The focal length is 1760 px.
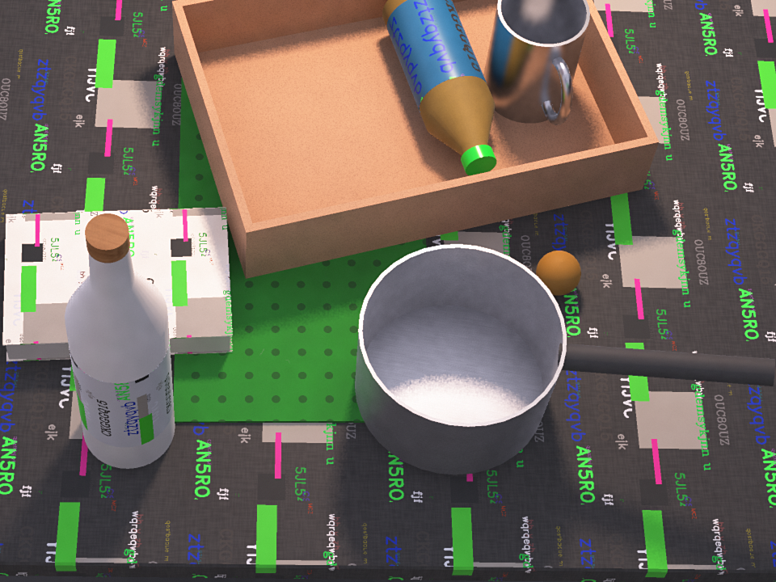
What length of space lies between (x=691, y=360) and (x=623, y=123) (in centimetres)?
29.8

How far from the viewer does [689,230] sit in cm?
161.2

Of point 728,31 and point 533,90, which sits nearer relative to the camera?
point 533,90

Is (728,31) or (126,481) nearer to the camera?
(126,481)

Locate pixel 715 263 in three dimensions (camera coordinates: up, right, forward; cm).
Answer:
(2.5, 29.8, 159.6)

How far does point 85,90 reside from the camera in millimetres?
1642

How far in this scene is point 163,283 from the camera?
1504mm

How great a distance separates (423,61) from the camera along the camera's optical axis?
1.608m

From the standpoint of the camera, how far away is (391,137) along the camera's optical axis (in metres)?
1.634

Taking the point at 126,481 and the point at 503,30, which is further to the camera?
the point at 503,30

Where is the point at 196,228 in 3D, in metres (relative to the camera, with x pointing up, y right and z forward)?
(0.055, -0.167, 1.535)

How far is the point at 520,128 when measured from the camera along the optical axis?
1.650 m

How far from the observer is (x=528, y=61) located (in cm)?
157.8

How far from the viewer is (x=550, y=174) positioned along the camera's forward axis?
1.554 meters

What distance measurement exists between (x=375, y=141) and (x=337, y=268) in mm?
142

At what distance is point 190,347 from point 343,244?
165 millimetres

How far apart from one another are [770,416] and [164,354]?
539 mm
